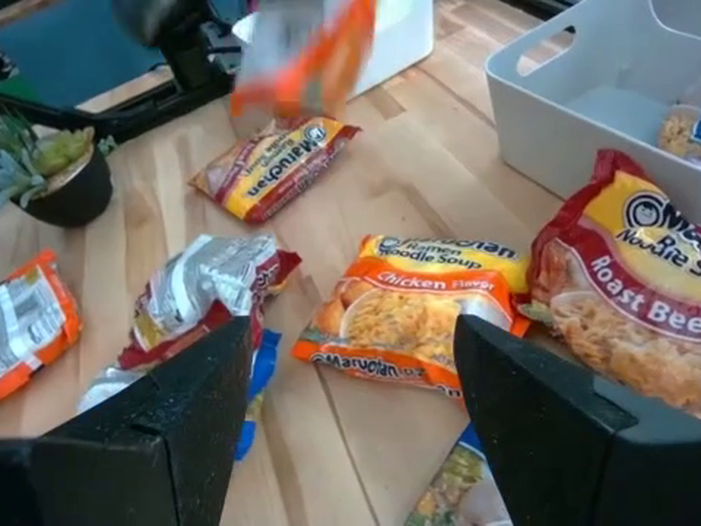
Q: Can you tell me the distance from the gripper's fingers to the chicken packet seen at (418,306), in inches? Roughly is fine. Just the number.
A: 6
